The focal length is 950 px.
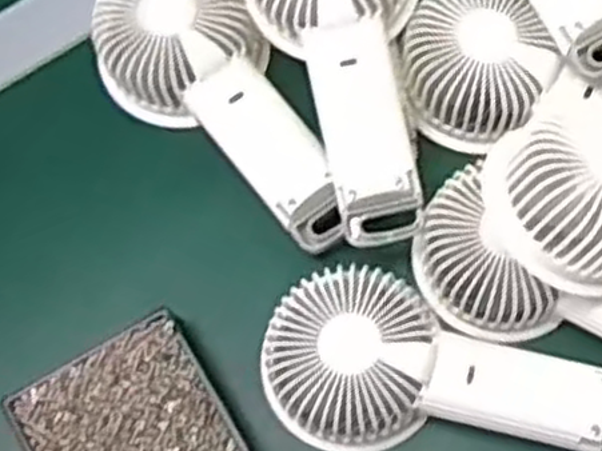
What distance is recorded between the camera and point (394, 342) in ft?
1.402

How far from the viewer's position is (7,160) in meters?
0.540

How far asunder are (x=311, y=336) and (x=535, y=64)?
17.5 centimetres

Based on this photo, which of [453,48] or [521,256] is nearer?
[521,256]

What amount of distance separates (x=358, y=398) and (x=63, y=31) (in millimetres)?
274

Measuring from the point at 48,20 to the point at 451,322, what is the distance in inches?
10.95

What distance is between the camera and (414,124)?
19.24 inches

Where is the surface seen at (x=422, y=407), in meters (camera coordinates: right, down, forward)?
(0.056, 0.084, 0.427)

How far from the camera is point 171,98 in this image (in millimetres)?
506

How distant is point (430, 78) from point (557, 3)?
7.2 centimetres

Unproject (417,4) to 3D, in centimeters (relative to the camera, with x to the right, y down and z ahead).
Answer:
(5.9, -11.0, 48.5)

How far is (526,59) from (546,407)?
0.567ft

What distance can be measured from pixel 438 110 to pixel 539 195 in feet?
0.320

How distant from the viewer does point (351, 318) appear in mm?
430

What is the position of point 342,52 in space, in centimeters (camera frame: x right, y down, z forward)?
(2.0, -8.0, 45.5)

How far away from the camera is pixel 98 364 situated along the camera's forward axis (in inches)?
17.72

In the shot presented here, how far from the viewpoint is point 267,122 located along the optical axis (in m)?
0.483

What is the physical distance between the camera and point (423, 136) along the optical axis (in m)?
0.491

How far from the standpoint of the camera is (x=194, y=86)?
0.491 m

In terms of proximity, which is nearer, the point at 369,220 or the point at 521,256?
the point at 521,256
